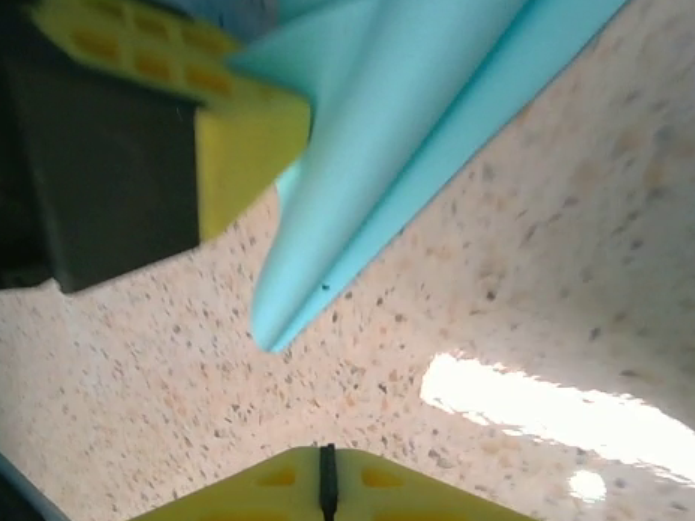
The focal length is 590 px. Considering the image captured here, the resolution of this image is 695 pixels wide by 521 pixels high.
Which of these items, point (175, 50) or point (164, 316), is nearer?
point (175, 50)

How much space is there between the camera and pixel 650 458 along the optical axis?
0.361 feet

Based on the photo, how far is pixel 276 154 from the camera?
0.454ft

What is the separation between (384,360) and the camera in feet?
0.486

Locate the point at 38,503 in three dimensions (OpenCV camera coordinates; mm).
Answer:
(-192, 151, 352)

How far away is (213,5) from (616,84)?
116mm

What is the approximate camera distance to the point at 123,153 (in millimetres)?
112

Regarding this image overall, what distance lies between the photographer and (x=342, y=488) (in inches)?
2.93

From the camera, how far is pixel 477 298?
0.128m

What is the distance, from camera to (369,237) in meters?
0.141

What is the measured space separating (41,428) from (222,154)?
0.910ft

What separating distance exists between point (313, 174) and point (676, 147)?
0.242ft

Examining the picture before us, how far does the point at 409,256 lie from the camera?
0.453 feet

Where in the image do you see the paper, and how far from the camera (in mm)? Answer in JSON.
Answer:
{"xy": [439, 60], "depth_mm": 109}

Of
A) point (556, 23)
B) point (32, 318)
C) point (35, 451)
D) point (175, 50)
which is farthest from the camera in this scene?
point (35, 451)

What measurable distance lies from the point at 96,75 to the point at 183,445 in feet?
0.519

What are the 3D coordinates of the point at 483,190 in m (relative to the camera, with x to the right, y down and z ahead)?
(0.028, -0.014, 0.123)

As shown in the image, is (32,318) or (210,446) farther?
(32,318)
